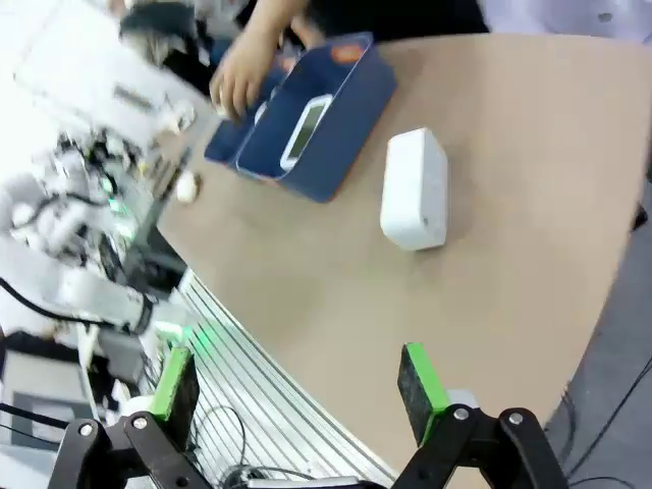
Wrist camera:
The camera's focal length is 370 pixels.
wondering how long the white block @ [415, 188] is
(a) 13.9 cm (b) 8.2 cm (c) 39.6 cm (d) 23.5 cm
(a)

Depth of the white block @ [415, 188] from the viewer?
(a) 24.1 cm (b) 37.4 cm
(b)

